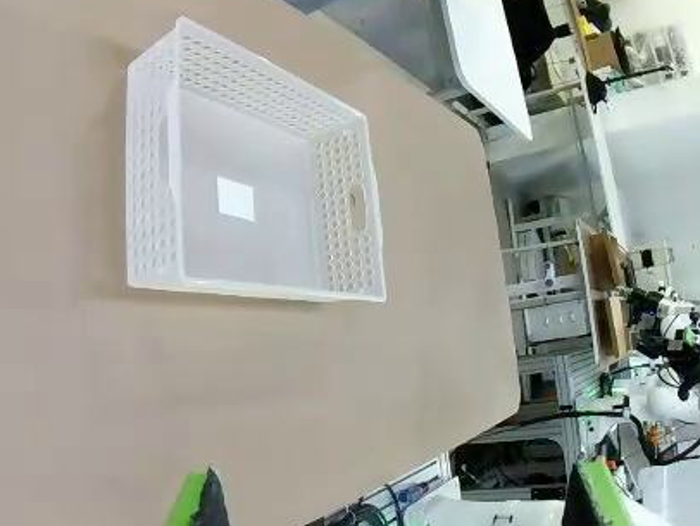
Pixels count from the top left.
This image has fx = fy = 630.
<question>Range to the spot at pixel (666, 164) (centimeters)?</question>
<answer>It's about 428 cm away.</answer>
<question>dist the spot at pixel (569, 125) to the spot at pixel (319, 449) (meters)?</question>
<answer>They're about 4.13 m apart.</answer>
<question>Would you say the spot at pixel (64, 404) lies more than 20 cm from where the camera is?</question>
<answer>yes</answer>
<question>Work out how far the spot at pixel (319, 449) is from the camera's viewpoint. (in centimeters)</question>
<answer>The spot at pixel (319, 449) sits about 63 cm away.</answer>
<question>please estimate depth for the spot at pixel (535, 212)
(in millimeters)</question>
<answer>Approximately 5079 mm.</answer>
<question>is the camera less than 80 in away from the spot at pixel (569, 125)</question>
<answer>no</answer>
